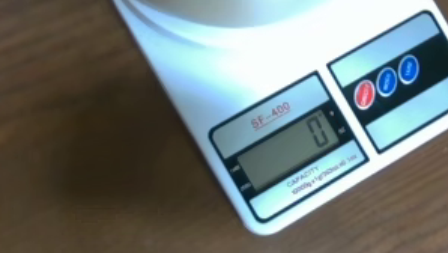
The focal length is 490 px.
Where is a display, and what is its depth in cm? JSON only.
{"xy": [305, 140], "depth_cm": 25.4}
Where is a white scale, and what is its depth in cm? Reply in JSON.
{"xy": [311, 95], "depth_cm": 25.6}
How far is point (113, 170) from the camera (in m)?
0.264
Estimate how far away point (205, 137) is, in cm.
25.0
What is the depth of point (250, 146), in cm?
25.1
